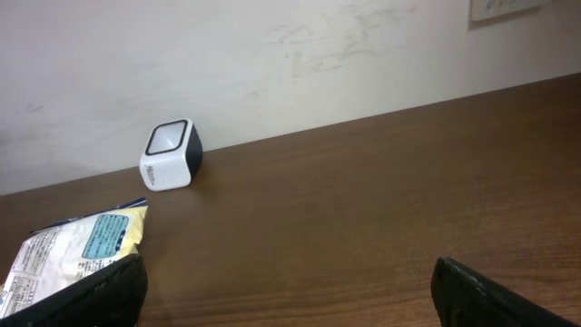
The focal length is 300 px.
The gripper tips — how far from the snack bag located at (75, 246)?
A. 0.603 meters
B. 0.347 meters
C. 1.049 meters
B
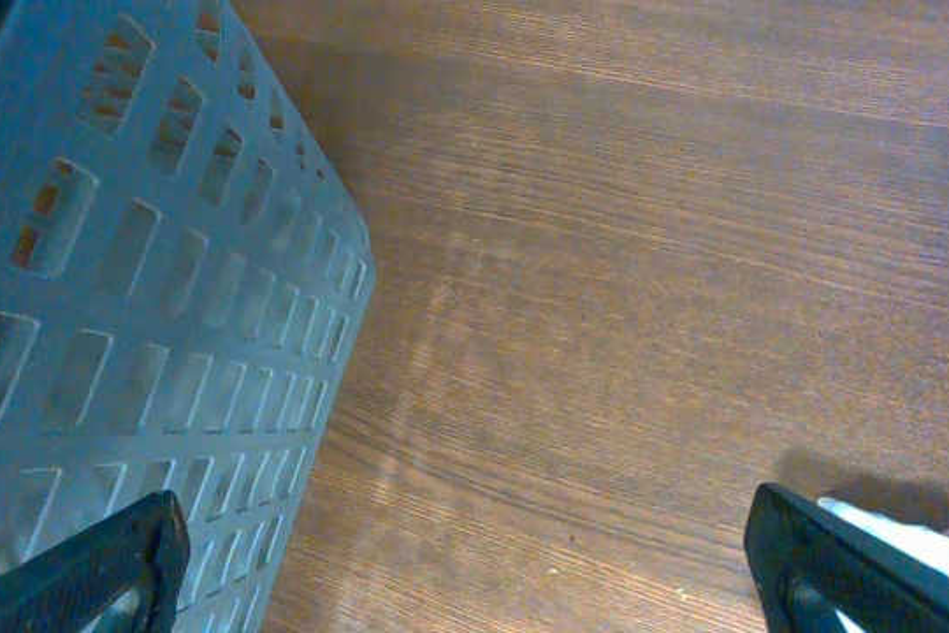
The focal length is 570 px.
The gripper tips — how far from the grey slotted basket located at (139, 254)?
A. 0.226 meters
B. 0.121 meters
B
